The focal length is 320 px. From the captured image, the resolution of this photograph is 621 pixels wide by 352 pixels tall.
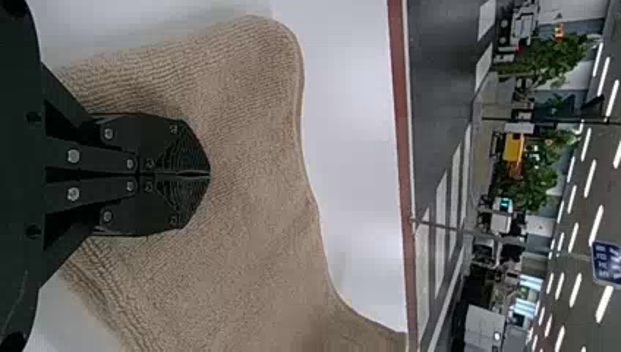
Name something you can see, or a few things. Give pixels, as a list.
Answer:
- towel [248,147]

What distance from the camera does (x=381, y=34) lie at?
0.358m
